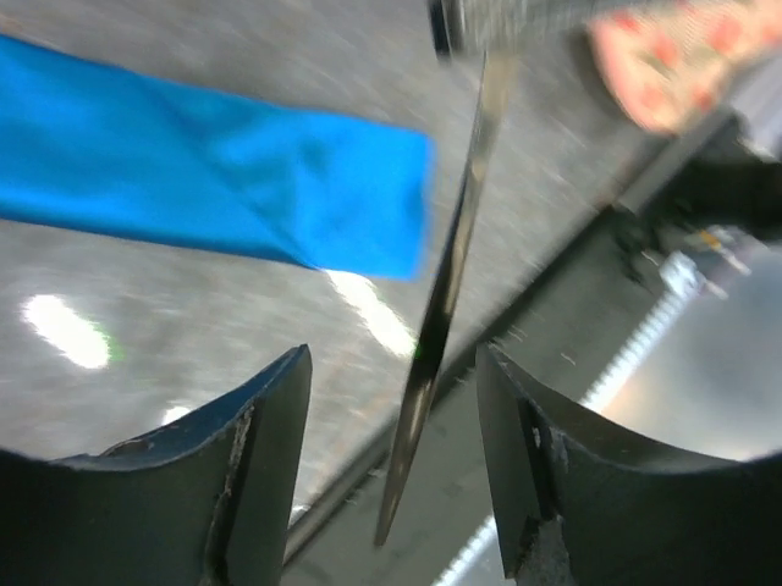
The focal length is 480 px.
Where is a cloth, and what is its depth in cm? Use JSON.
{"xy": [113, 151], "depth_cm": 21.4}
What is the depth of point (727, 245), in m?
0.51
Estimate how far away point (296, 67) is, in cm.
26.8
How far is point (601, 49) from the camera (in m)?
0.32
